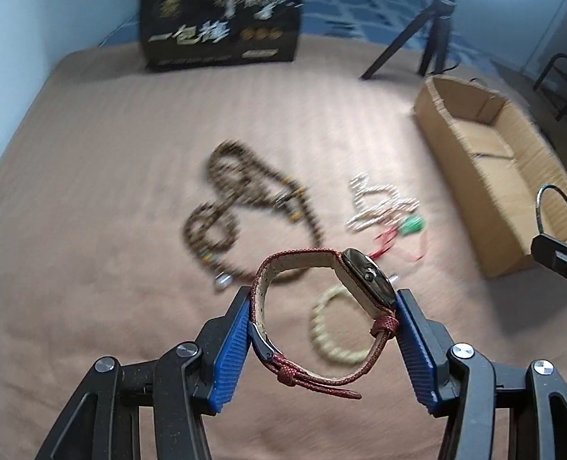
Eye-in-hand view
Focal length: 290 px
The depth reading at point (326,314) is 21.4 cm.
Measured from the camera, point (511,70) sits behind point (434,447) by 112.3 cm.
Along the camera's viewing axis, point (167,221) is 24.6 cm out.
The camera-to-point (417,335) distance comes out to 7.9 cm.
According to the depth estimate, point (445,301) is 22.0 cm from the camera.
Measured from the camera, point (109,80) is 34.9 cm away.
